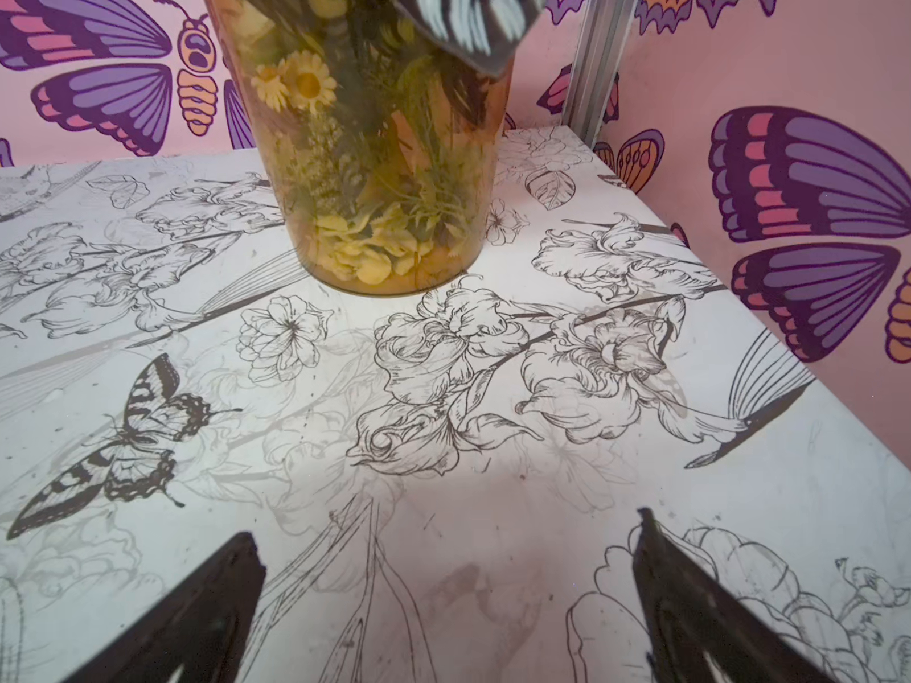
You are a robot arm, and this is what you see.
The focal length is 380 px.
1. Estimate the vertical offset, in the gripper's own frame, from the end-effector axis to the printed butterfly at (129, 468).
down: 1.6 inches
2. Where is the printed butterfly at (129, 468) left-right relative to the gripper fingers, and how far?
left: 5.8 inches
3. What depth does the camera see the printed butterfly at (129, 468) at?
~6.9 inches
